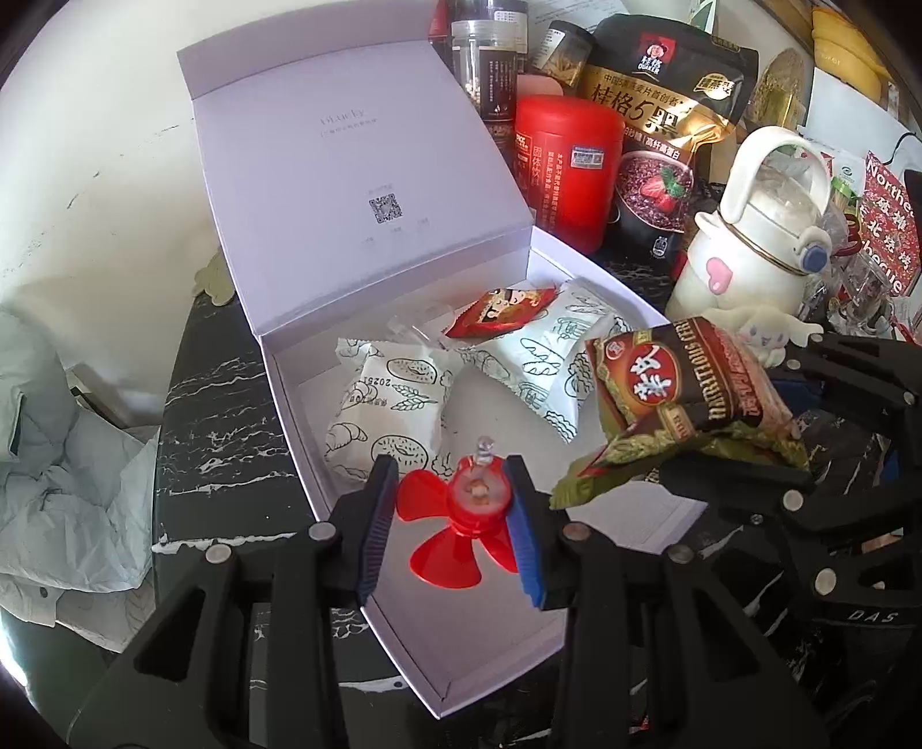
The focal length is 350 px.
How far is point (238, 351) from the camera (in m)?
0.273
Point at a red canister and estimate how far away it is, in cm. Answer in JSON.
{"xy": [568, 142], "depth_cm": 23.3}
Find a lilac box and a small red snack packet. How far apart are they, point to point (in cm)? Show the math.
Lilac box: pixel (328, 110), depth ≈ 20.6 cm
Small red snack packet: pixel (501, 310), depth ≈ 23.8 cm
Difference in the image plane ≈ 20.4 cm
Depth difference = 23.8 - 20.6 = 3.2 cm
Total distance = √(difference in the image plane² + depth difference²) = √(20.4² + 3.2²) = 20.6 cm
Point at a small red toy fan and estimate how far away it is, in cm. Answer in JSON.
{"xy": [475, 500], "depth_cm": 9.6}
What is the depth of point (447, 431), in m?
0.215
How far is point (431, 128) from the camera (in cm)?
23.2
